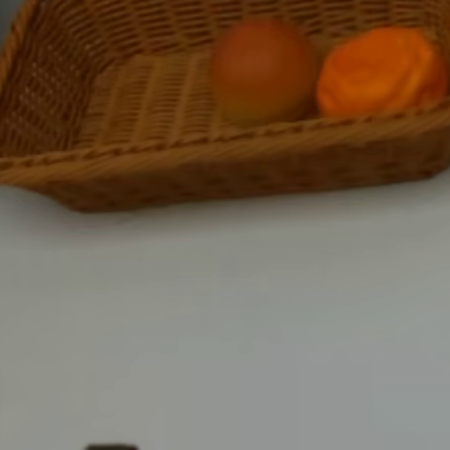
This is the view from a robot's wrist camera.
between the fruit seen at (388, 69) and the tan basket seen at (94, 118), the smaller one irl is the fruit.
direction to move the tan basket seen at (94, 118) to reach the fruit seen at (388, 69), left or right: right
